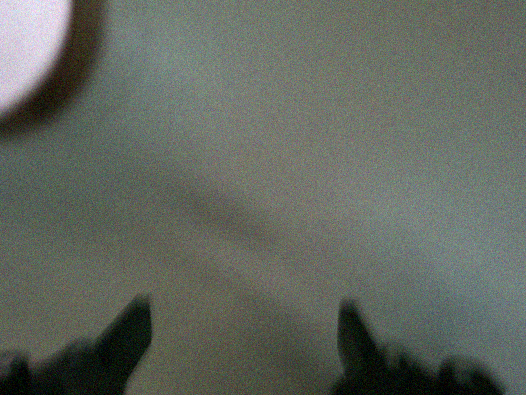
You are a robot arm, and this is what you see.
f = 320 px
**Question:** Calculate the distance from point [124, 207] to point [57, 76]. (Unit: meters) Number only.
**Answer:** 0.111

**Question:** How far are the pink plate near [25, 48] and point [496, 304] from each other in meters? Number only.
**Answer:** 0.414

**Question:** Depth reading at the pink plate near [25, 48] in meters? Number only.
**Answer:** 0.234

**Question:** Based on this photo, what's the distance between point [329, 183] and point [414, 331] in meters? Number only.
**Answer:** 0.142

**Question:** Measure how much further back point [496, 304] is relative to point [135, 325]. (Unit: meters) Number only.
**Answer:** 0.124

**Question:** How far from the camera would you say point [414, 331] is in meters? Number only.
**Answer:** 0.260

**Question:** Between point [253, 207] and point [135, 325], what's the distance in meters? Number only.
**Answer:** 0.136

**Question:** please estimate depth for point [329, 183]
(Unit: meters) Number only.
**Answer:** 0.248

